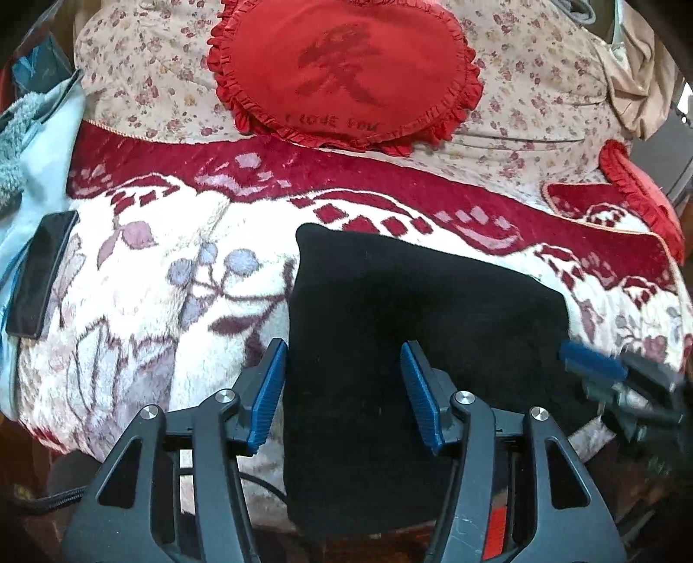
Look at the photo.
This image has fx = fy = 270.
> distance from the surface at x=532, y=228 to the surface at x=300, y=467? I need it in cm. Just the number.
37.0
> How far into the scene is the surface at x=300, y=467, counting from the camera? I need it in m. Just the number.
0.101
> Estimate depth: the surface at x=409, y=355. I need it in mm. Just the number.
108
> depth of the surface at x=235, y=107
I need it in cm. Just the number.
34.4
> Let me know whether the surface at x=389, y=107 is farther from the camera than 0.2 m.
yes
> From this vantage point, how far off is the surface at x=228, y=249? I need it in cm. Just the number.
19.1
